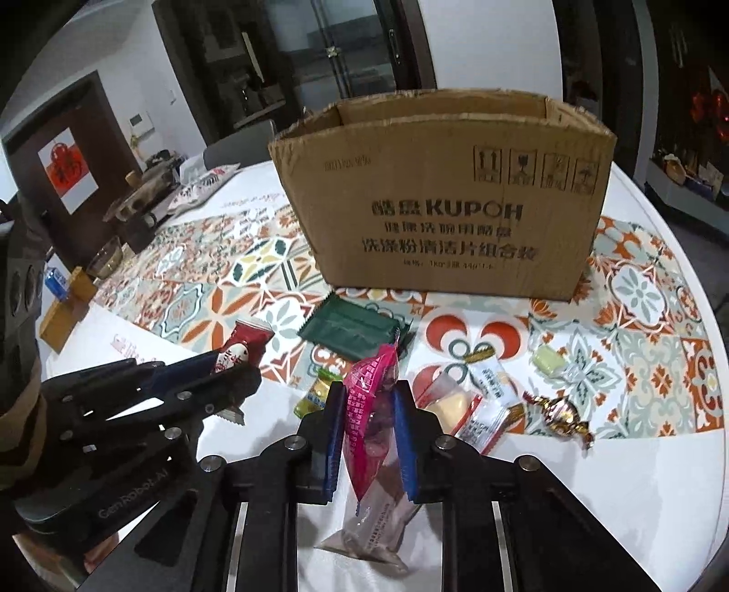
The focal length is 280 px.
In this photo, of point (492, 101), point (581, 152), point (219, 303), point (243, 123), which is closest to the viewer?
point (581, 152)

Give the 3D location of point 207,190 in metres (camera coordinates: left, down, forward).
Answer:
(0.441, -0.338, 0.621)

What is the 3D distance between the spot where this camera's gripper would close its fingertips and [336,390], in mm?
29

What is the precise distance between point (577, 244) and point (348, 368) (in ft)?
0.650

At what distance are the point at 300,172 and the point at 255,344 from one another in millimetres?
119

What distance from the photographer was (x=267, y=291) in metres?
0.302

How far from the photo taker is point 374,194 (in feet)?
0.577

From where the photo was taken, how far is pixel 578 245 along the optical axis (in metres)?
0.154

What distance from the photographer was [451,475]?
64mm

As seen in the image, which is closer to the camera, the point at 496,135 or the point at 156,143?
the point at 496,135

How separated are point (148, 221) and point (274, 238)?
54.1cm

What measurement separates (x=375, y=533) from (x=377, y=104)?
13.98 inches

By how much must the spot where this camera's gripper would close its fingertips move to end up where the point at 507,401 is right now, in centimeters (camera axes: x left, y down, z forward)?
(-8.9, 2.1, 3.2)

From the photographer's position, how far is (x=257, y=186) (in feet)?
1.848

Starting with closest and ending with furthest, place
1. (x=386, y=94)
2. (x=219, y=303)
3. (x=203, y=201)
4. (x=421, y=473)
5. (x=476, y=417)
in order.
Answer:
(x=421, y=473)
(x=476, y=417)
(x=386, y=94)
(x=219, y=303)
(x=203, y=201)

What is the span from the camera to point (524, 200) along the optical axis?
0.146 meters

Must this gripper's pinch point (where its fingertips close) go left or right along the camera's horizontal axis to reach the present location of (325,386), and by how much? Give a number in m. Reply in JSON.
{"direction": "left", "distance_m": 0.032}

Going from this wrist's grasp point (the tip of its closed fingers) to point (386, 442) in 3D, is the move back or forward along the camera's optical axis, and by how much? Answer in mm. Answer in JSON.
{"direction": "back", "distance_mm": 19}

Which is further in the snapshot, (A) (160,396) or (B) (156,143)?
(B) (156,143)

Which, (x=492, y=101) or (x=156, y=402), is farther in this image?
(x=156, y=402)

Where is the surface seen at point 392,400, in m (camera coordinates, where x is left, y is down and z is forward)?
(-0.009, 0.034, 0.107)

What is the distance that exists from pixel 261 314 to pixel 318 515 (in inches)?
8.00

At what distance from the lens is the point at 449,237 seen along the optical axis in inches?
7.44

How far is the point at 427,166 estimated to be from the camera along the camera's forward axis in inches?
5.86

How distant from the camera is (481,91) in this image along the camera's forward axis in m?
0.193

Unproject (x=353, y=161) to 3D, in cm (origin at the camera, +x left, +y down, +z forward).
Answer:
(1.0, -9.6, 15.8)

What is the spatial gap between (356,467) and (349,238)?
0.548ft
